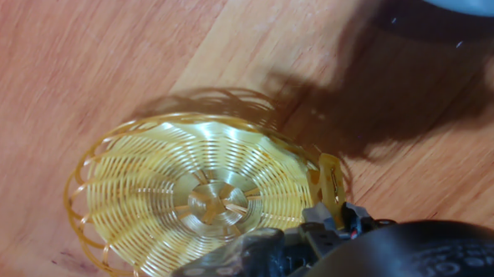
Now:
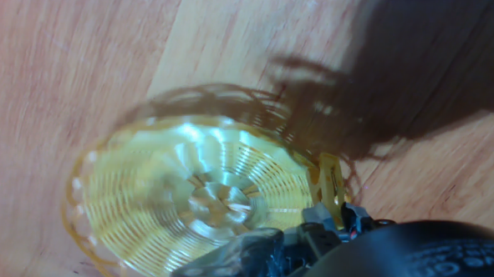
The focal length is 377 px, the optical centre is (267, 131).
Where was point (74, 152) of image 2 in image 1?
[82, 140]
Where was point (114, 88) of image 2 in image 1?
[137, 84]
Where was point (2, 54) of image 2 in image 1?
[30, 36]
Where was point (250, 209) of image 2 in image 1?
[246, 211]
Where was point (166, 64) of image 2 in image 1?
[193, 69]
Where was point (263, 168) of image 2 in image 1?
[270, 174]
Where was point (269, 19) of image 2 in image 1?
[297, 41]
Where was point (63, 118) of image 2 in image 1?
[78, 106]
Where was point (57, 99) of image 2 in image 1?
[77, 87]
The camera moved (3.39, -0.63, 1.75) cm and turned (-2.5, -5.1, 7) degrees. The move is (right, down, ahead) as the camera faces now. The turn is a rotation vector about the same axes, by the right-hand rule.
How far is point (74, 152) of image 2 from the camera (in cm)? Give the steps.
Match in image 1: (82, 140)
Lens distortion: small
Without the rotation = (82, 140) rotated by (2.5, 5.1, -7) degrees = (123, 143)
Parallax in x = 123 − 74 = 49 px
Pixels from centre = 123 − 267 = -144 px
Depth = (focal length × move right − pixels from centre × move ahead) / parallax = (377 × 3.39 − (-144) × 1.75) / 49 = (1278.03 − (-252)) / 49 = 1530.03 / 49 = 31.2 cm
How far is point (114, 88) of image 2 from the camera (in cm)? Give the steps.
Match in image 1: (137, 84)
Lens distortion: small
Without the rotation = (137, 84) rotated by (2.5, 5.1, -7) degrees = (167, 83)
Parallax in x = 167 − 114 = 53 px
Pixels from centre = 167 − 267 = -100 px
Depth = (focal length × move right − pixels from centre × move ahead) / parallax = (377 × 3.39 − (-100) × 1.75) / 53 = (1278.03 − (-175)) / 53 = 1453.03 / 53 = 27.4 cm
